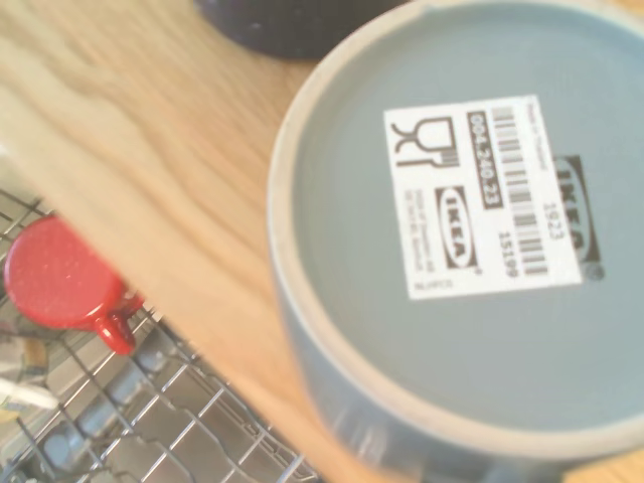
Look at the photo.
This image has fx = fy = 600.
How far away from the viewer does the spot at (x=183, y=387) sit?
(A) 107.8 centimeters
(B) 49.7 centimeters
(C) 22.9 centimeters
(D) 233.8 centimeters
B
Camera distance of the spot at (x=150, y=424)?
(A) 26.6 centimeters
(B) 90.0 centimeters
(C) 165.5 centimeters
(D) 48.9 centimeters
D
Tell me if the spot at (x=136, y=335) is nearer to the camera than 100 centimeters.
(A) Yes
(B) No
A
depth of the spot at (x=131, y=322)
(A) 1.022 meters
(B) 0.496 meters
B
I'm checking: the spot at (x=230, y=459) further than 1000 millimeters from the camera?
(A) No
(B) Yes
A
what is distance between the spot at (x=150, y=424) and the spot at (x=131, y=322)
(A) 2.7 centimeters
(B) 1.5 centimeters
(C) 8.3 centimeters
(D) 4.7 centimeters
C
